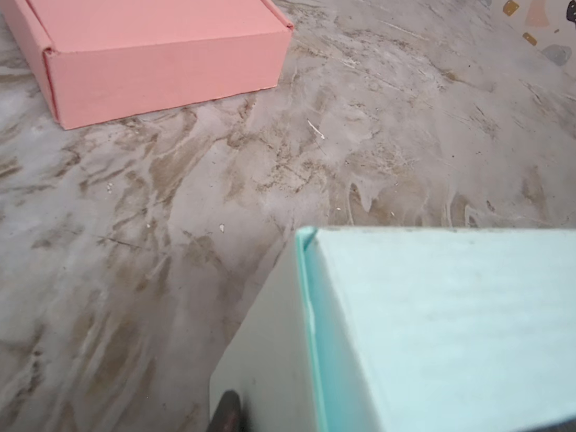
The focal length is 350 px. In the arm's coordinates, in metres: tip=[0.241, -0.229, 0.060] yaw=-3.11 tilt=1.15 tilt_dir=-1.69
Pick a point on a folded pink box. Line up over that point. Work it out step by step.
Folded pink box: at (125, 24)
Going straight down, the gripper lands at: (264, 416)
Gap right in the image ~ -0.073 m
Gap up in the image ~ 0.167 m
Image right, in the arm's axes = (cos(yaw), sin(yaw)) = (cos(-3.11), sin(-3.11)) = (-1.000, -0.032)
Image up, in the arm's axes = (-sin(yaw), cos(yaw)) = (0.032, -1.000)
Move = gap right * image right + gap up * image up = -0.073 * (-1.000, -0.032) + 0.167 * (0.032, -1.000) = (0.078, -0.165) m
New position = tip + move = (0.241, -0.229) + (0.078, -0.165) = (0.319, -0.394) m
Distance to move = sqrt(0.078**2 + (-0.165)**2) = 0.183 m
Lined up already (within 0.02 m)? 0.183 >= 0.02, so no
